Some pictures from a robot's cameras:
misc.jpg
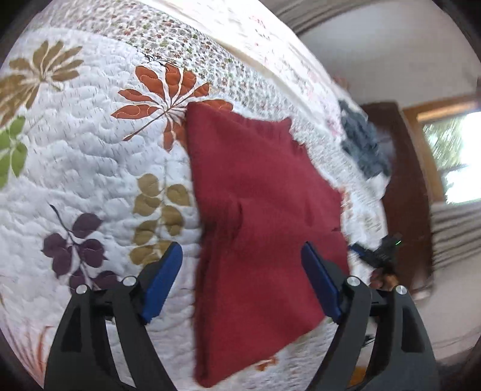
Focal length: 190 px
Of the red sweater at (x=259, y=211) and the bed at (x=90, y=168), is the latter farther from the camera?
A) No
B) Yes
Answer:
A)
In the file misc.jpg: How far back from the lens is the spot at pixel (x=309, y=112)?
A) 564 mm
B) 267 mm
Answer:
A)
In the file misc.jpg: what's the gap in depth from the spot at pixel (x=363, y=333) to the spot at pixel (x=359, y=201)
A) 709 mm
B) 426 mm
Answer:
A)
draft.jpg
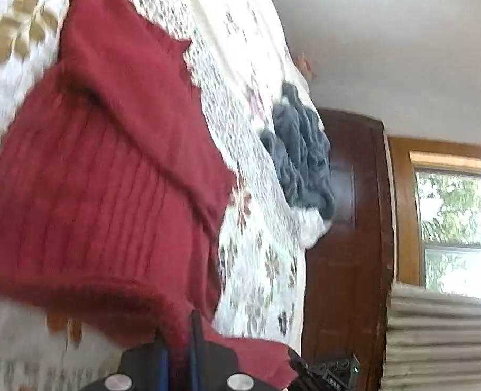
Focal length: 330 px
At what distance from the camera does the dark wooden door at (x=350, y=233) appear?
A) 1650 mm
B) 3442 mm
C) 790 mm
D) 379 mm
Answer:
A)
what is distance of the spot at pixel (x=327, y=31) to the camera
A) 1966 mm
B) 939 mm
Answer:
A)
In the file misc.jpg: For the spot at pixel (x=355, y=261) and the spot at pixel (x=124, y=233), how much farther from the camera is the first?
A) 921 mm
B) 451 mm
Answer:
B)
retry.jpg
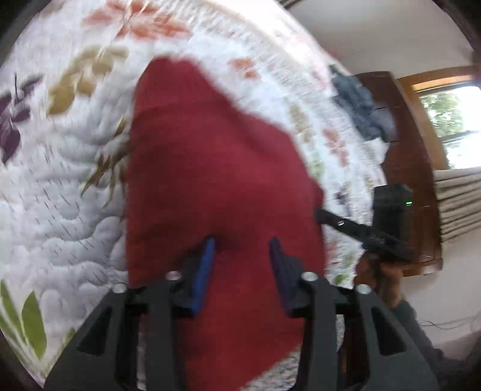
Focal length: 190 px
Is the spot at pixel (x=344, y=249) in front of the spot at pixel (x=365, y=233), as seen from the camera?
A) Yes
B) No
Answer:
B)
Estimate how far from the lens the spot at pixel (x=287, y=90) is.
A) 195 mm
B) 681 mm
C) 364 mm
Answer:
C)
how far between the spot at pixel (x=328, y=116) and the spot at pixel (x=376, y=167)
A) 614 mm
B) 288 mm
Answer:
A)
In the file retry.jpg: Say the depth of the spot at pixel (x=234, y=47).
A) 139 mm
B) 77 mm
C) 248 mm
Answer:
C)
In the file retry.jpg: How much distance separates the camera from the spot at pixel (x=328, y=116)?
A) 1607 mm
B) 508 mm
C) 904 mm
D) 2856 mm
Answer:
B)
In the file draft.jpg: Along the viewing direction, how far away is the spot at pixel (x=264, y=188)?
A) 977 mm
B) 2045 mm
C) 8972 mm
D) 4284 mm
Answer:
A)
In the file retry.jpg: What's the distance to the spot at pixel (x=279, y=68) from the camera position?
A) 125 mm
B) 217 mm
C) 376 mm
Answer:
C)
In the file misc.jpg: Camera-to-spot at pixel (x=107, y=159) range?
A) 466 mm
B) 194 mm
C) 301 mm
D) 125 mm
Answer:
D)
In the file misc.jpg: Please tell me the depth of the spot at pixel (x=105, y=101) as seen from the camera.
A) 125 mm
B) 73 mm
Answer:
A)
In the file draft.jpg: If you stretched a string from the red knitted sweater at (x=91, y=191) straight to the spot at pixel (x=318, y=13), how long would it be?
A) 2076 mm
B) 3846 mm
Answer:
A)
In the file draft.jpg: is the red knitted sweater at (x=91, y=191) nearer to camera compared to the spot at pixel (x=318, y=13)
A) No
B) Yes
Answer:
B)
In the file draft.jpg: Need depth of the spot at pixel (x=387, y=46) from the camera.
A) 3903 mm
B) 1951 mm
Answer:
B)
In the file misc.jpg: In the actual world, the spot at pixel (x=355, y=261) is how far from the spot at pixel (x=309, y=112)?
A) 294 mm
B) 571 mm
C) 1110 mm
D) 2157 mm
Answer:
B)
